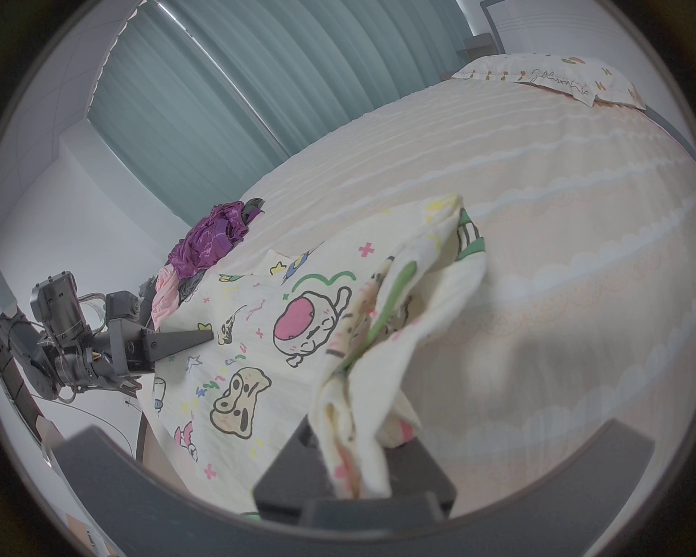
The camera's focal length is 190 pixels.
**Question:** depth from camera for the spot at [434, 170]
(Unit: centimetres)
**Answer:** Looks like 18.9 cm.

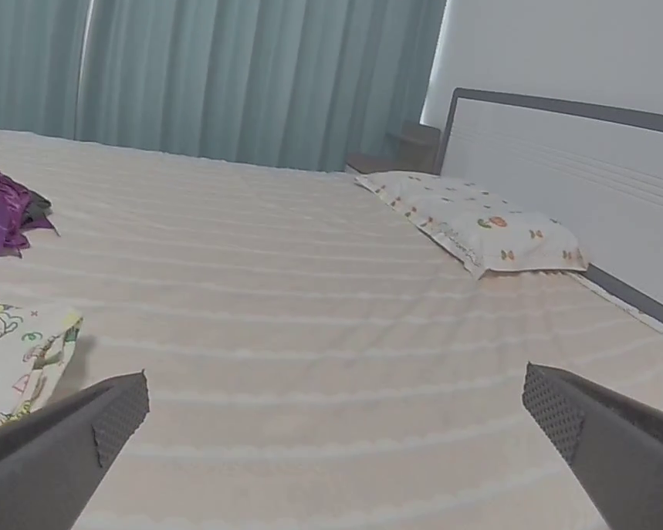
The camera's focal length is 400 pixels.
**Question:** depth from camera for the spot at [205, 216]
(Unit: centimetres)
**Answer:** Looks like 89.7 cm.

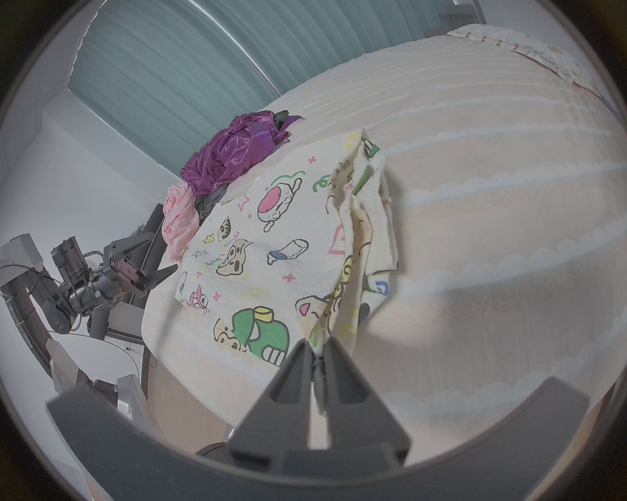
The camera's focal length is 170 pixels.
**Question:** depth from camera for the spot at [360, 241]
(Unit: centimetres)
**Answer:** Looks like 10.6 cm.

